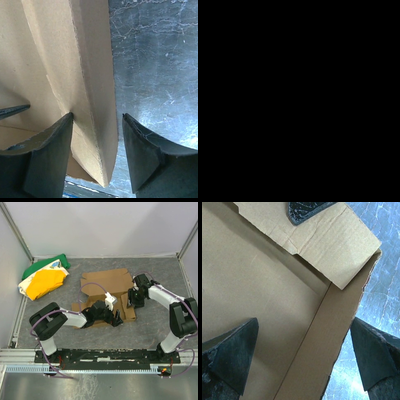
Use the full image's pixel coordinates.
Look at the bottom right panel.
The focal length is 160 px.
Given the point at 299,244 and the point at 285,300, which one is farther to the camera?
the point at 285,300

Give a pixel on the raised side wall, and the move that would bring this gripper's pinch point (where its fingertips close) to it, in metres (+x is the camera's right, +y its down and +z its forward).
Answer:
(334, 321), offset (0.030, 0.000, -0.002)

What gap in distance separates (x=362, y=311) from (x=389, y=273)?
3.52 inches

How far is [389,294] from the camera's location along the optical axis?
9.72 inches

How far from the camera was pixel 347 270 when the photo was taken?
154 millimetres

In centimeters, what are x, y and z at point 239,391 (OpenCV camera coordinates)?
(-4.2, 6.1, 11.0)

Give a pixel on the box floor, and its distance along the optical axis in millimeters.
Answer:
[231,276], 148 millimeters

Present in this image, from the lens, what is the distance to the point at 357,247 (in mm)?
147

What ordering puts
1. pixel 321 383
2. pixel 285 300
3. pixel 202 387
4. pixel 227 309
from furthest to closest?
pixel 285 300, pixel 227 309, pixel 321 383, pixel 202 387

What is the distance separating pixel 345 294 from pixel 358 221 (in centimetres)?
6.8

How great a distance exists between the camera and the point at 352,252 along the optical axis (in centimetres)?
14.8

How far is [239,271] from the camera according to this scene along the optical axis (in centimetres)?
15.1

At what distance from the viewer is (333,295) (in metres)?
0.174

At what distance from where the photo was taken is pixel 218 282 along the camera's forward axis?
142 mm

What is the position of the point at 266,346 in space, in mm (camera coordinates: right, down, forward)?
(-33, 44, 155)

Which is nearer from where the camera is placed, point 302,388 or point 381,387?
point 381,387

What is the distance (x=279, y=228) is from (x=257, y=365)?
0.125 metres

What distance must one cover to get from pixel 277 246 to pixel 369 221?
0.539ft

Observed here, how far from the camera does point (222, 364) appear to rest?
88 mm
